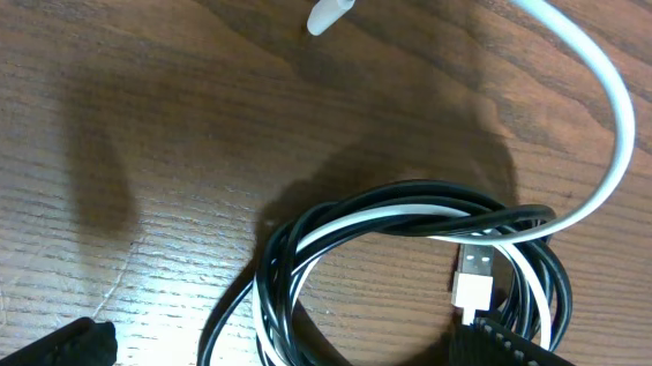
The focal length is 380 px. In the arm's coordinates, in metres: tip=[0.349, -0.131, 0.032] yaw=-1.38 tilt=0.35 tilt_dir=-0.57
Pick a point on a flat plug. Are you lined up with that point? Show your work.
Flat plug: at (477, 283)
Spot straight below the gripper: (261, 295)
Gap right in the image ≈ 0.087 m
Gap up in the image ≈ -0.006 m (measured parallel to the ground, though from here the point appears above the landing spot)
Image right, in the arm's axes = (cos(yaw), sin(yaw)) = (cos(-1.38), sin(-1.38)) = (0.190, -0.982)
Image up, in the arm's axes = (-sin(yaw), cos(yaw)) = (0.982, 0.190)
Move = gap right · image right + gap up · image up = 0.087 · (0.190, -0.982) + (-0.006) · (0.982, 0.190) = (0.011, -0.087) m
New position = tip + move = (0.349, -0.131) + (0.011, -0.087) = (0.360, -0.218) m
Length of the move = √(0.011² + (-0.087)²) = 0.088 m
Lined up (within 0.02 m)? 0.088 ≥ 0.02, so no
